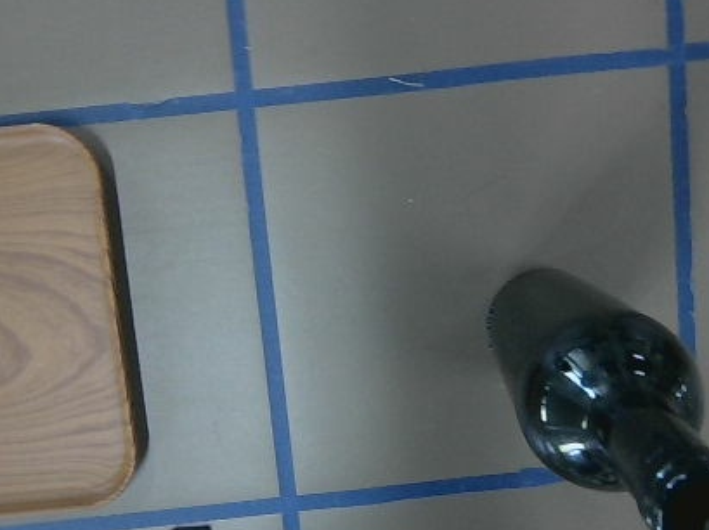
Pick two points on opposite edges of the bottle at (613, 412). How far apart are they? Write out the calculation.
Physical size ~ 7.0 cm
Edges: (531, 447), (697, 378)
Size in pixels = sqrt((697 - 531)**2 + (447 - 378)**2) = 180 px
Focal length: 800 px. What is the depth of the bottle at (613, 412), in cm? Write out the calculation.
Depth = focal length * physical size / size in pixels = 800 * 7.0 / 180 = 31.1 cm
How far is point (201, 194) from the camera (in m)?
0.459
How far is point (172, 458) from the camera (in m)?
0.478
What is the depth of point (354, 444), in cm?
47.8
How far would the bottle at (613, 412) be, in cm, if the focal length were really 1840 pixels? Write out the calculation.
Depth = focal length * physical size / size in pixels = 1840 * 7.0 / 180 = 71.6 cm
